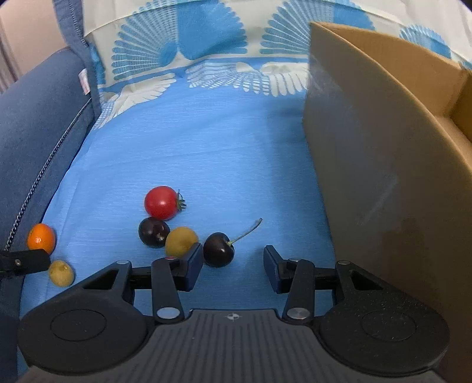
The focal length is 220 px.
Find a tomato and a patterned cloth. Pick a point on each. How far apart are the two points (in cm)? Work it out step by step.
Tomato: pixel (161, 202), depth ≈ 18.4 cm
Patterned cloth: pixel (206, 44), depth ≈ 34.4 cm
Offset across the image ≈ 29.7 cm
Depth offset = 34.4 - 18.4 = 16.0 cm
Total distance = √(offset across the image² + depth offset²) = √(29.7² + 16.0²) = 33.7 cm
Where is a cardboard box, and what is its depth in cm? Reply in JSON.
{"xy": [383, 153], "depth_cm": 9.2}
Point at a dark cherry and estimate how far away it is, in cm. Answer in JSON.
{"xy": [219, 249], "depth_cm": 15.8}
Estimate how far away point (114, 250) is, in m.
0.182
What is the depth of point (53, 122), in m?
0.246
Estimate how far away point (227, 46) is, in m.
0.348
